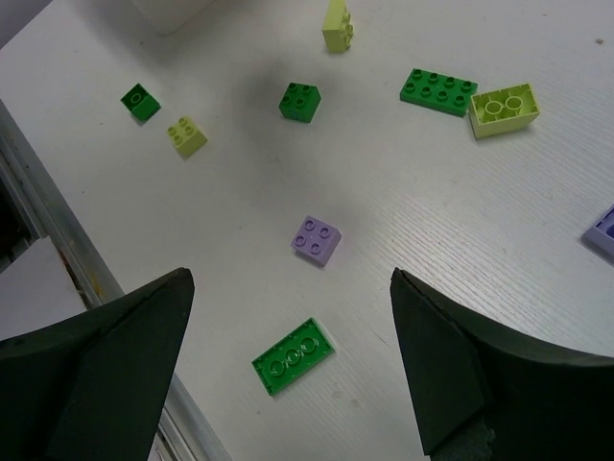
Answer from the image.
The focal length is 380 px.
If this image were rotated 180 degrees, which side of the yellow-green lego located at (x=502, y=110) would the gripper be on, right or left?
right
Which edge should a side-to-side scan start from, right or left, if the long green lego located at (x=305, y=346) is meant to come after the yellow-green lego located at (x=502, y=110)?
right
